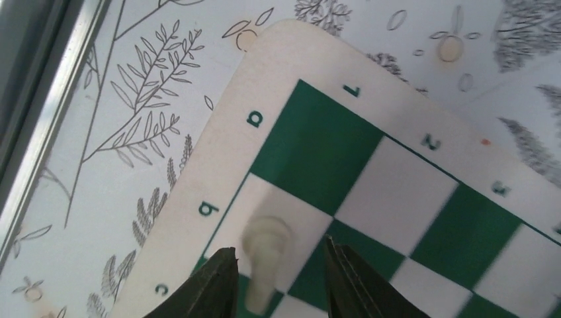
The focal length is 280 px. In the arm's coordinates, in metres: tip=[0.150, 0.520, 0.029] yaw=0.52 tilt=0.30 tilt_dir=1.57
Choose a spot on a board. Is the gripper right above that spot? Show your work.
Board: pixel (332, 152)
Going straight down, the gripper lands at: (282, 243)
Offset right in the picture ≈ 0.019 m
Offset up in the picture ≈ 0.034 m
Picture right, in the arm's axes = (cos(yaw), sin(yaw)) = (cos(0.52), sin(0.52)) = (0.868, 0.497)
Picture up, in the arm's axes = (-sin(yaw), cos(yaw)) = (-0.497, 0.868)
Move = offset right × picture right + offset up × picture up = 0.019 × (0.868, 0.497) + 0.034 × (-0.497, 0.868) = (0.000, 0.039) m
Target = tip + move = (0.150, 0.520) + (0.000, 0.039) = (0.150, 0.559) m
Length of the move = √(0.000² + 0.039²) = 0.039 m
Lined up (within 0.02 m)? 0.039 ≥ 0.02, so no
